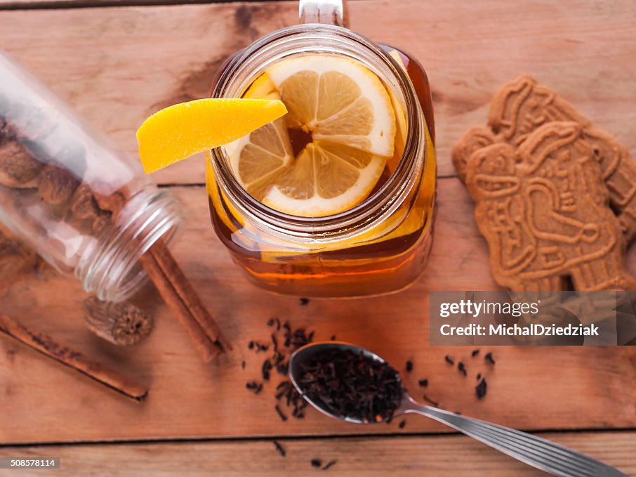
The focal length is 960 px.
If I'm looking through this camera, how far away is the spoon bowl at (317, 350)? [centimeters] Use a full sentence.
In camera coordinates, the spoon bowl at (317, 350) has a depth of 39.3 cm.

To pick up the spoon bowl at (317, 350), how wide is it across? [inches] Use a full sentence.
The real-world width of the spoon bowl at (317, 350) is close to 1.1 in.

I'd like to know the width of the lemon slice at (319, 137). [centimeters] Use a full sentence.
The span of the lemon slice at (319, 137) from edge to edge is 5.4 cm.

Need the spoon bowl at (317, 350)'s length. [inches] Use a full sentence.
The longest visible dimension of the spoon bowl at (317, 350) is 1.9 in.

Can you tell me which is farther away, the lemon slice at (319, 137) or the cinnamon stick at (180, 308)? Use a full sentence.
Given the lemon slice at (319, 137) and the cinnamon stick at (180, 308), the farther one from the lens is the cinnamon stick.

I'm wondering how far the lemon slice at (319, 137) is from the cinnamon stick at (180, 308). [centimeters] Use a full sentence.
Going straight from the cinnamon stick at (180, 308) to the lemon slice at (319, 137) covers 11.9 cm.

